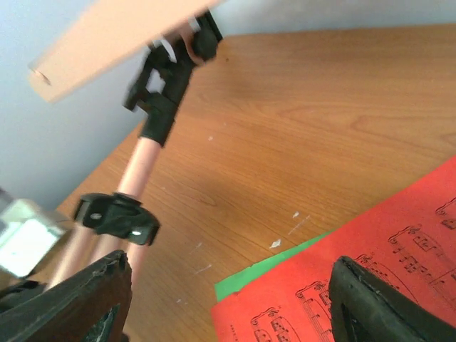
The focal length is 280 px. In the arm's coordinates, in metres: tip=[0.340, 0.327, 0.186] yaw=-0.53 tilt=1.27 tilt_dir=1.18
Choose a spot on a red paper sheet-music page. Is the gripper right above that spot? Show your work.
Red paper sheet-music page: at (402, 240)
Spot straight below the gripper: below the picture
Offset right in the picture ≈ 0.082 m
Offset up in the picture ≈ 0.077 m
Picture right, in the arm's axes = (cos(yaw), sin(yaw)) = (cos(-0.53), sin(-0.53)) = (0.863, -0.506)
Picture up, in the arm's axes = (-sin(yaw), cos(yaw)) = (0.506, 0.863)
Move = offset right * picture right + offset up * picture up = 0.082 * (0.863, -0.506) + 0.077 * (0.506, 0.863) = (0.110, 0.025) m
New position = tip + move = (0.340, 0.327) + (0.110, 0.025) = (0.450, 0.352) m
Length of the move = sqrt(0.110^2 + 0.025^2) = 0.113 m
Lined up (within 0.02 m)? 0.113 >= 0.02, so no
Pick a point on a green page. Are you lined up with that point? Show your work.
Green page: at (231, 284)
Spot straight below the gripper: below the picture
Offset right in the picture ≈ -0.078 m
Offset up in the picture ≈ 0.067 m
Picture right, in the arm's axes = (cos(yaw), sin(yaw)) = (cos(-0.53), sin(-0.53)) = (0.863, -0.506)
Picture up, in the arm's axes = (-sin(yaw), cos(yaw)) = (0.506, 0.863)
Move = offset right * picture right + offset up * picture up = -0.078 * (0.863, -0.506) + 0.067 * (0.506, 0.863) = (-0.033, 0.097) m
New position = tip + move = (0.340, 0.327) + (-0.033, 0.097) = (0.307, 0.424) m
Length of the move = sqrt((-0.033)^2 + 0.097^2) = 0.102 m
Lined up (within 0.02 m)? 0.102 >= 0.02, so no
